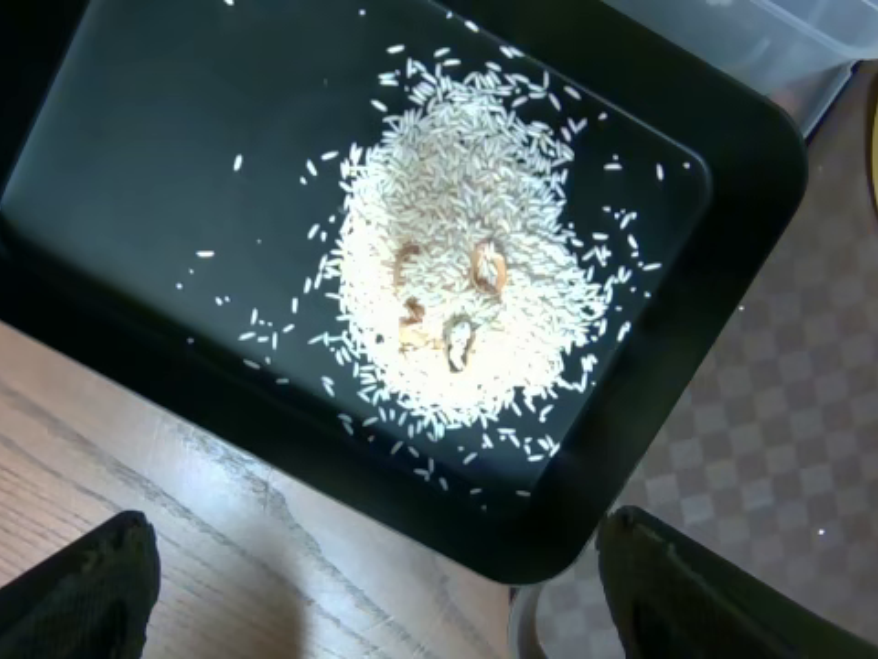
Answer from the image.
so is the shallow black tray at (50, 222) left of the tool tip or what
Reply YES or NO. YES.
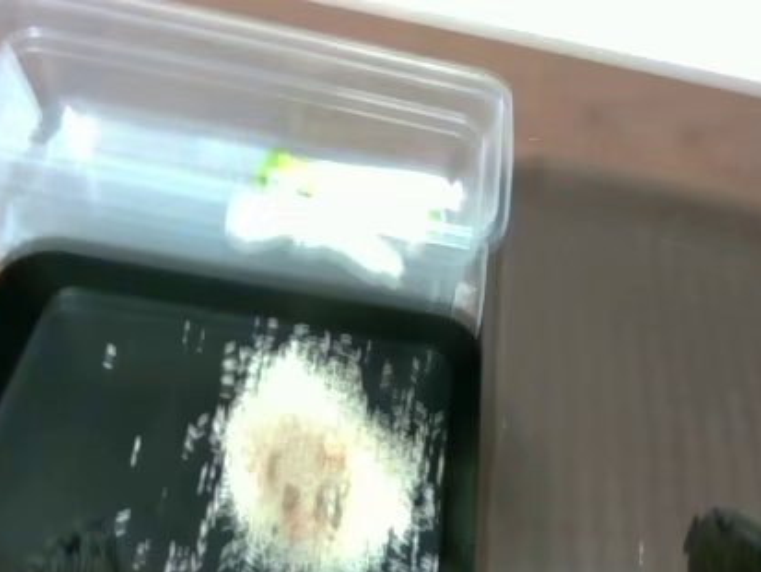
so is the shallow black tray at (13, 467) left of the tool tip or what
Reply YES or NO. YES.
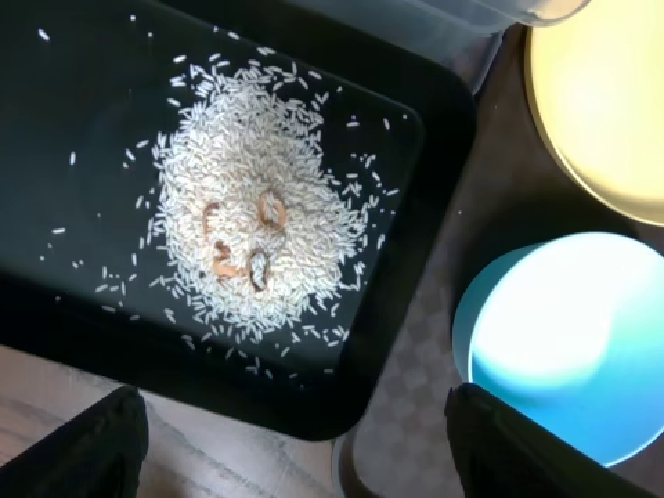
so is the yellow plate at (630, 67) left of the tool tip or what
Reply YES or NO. NO.
